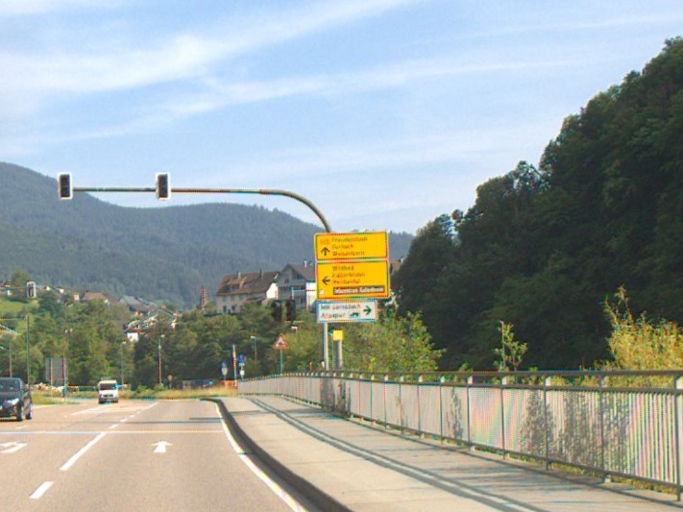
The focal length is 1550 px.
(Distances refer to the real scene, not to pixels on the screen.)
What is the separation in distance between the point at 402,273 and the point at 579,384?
1059 inches

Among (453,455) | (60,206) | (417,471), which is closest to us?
(417,471)

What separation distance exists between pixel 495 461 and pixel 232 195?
25.7m

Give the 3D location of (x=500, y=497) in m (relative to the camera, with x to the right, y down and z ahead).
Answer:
(1.70, 2.46, 16.73)

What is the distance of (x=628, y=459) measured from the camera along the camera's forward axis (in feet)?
55.1

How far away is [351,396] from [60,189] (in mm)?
11793

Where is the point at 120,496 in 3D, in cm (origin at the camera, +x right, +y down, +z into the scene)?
(-294, 304, 2039)

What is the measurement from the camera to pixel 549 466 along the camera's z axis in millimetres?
19810

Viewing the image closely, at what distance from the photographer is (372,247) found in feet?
155

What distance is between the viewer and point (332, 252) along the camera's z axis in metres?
47.2

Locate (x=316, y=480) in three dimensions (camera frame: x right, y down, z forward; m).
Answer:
(-0.33, 2.86, 20.65)

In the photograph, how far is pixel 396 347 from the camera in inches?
1903

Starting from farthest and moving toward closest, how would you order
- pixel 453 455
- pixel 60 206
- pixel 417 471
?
1. pixel 60 206
2. pixel 453 455
3. pixel 417 471

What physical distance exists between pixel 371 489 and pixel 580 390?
317cm

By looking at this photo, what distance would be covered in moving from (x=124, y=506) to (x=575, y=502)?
5.87m

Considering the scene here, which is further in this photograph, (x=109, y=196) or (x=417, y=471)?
(x=109, y=196)

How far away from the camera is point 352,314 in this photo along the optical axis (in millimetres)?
47089

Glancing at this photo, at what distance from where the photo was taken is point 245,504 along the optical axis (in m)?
19.1

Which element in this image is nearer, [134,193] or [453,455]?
[453,455]

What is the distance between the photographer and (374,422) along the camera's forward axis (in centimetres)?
3630

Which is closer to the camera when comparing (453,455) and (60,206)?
(453,455)

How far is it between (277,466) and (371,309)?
22180mm

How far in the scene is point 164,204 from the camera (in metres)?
46.9
